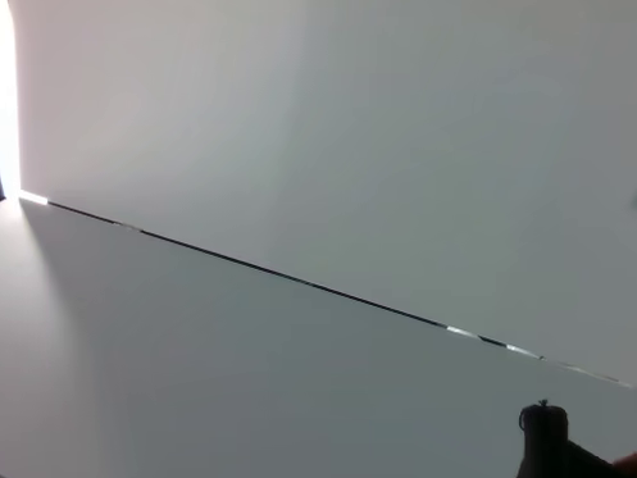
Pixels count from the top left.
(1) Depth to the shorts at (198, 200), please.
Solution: I can't spot any shorts.
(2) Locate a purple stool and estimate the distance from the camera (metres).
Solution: I'd need a view that shows the purple stool, and this one doesn't.
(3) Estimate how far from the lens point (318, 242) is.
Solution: Roughly 0.867 m.
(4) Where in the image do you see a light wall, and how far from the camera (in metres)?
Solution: (368, 110), 0.782 m
